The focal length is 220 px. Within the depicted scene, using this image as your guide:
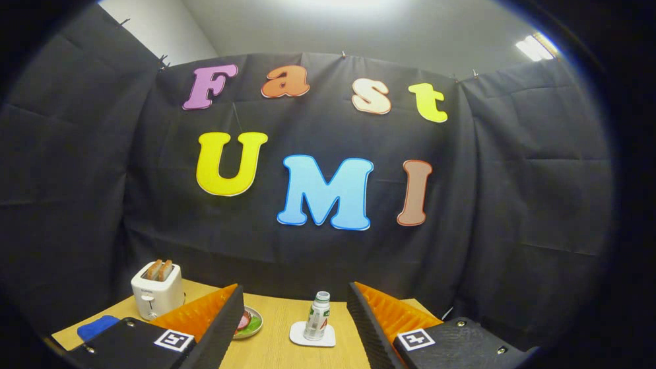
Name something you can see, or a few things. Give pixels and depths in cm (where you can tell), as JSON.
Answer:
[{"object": "small dish", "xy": [251, 324], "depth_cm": 48.6}, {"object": "white coaster", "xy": [299, 335], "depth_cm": 48.0}, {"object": "blue cloth", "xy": [96, 327]}, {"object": "white toaster", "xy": [157, 290], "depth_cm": 35.6}]

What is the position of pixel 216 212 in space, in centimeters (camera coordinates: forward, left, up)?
(76.7, 44.0, -12.1)

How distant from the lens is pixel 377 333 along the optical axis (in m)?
0.08

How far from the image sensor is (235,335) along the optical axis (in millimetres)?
398

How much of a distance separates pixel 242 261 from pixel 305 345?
18.00 inches

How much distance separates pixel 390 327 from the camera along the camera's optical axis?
81 mm

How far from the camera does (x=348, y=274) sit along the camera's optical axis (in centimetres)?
76.5

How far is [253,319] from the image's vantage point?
0.52 metres

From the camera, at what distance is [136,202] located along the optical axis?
0.74 metres

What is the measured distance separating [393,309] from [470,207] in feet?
2.95

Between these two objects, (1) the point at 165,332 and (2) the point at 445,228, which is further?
(2) the point at 445,228

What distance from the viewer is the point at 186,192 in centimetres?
76.9

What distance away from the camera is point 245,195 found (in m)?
0.78

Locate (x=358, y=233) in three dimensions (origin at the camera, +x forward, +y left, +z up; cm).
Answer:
(78.0, -11.7, -20.5)

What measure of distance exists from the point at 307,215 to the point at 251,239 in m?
0.24

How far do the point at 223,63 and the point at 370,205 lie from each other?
1.06m

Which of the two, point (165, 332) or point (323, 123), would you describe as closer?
point (165, 332)
